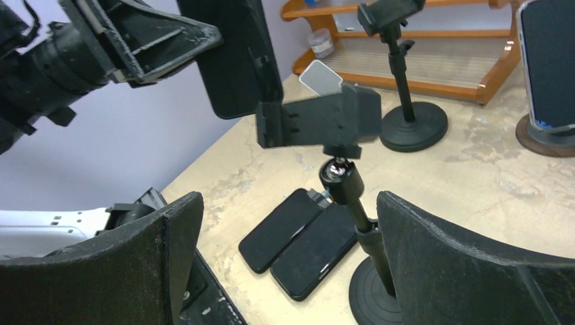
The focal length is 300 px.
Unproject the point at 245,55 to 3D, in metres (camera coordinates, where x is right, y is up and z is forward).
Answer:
(-0.046, 0.106, 0.279)

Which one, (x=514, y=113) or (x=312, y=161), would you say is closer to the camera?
(x=514, y=113)

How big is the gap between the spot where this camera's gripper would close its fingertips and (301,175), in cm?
40.4

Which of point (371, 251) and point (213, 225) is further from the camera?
point (213, 225)

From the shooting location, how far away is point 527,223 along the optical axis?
334 mm

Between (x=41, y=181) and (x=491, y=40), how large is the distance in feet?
3.092

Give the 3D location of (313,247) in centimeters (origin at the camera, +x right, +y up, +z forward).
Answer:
(3.0, -11.7, 42.9)

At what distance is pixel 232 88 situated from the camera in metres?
0.290

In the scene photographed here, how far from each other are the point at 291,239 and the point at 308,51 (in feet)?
1.830

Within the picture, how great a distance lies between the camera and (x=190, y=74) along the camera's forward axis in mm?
698

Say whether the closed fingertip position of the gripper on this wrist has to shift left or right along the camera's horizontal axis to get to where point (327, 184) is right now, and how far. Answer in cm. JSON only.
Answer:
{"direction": "right", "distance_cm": 2.6}

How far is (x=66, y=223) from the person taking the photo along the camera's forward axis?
41.7cm

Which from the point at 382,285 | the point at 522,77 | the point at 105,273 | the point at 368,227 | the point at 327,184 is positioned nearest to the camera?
the point at 105,273

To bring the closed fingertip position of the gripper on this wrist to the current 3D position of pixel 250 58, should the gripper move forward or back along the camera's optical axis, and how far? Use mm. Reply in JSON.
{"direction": "forward", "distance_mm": 130}

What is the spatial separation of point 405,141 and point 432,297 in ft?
1.365

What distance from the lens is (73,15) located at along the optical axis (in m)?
0.240

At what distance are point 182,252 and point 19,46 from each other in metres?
0.289

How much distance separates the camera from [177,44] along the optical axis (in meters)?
0.267

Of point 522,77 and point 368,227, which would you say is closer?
point 368,227

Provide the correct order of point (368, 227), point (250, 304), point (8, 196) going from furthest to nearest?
1. point (8, 196)
2. point (250, 304)
3. point (368, 227)

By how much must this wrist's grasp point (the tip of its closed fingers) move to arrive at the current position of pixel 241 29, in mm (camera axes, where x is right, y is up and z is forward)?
(-46, 143, 121)

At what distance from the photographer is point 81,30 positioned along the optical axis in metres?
0.244

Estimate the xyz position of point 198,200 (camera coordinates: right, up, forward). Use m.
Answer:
(-0.046, -0.016, 0.143)

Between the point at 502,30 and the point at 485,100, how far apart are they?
18.5 centimetres

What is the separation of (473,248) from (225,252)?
1.573ft

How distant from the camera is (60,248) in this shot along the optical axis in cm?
41.8

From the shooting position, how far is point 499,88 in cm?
48.1
